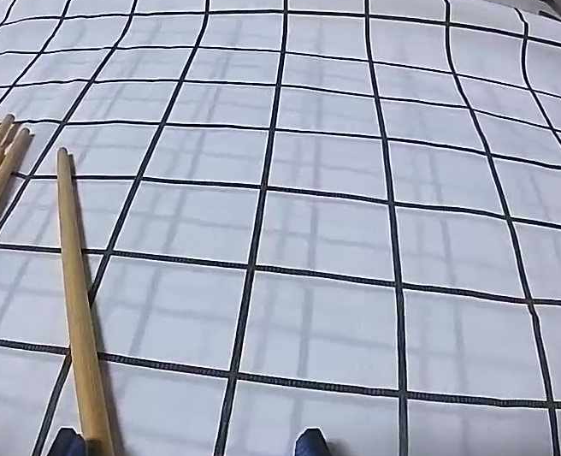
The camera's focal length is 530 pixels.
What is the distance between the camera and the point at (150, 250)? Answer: 17.0 centimeters, roughly.
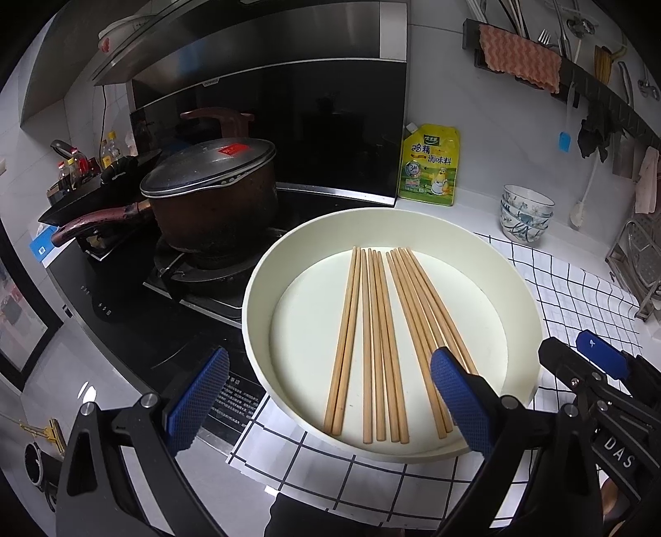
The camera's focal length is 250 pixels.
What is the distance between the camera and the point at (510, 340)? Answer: 22.5 centimeters, roughly.
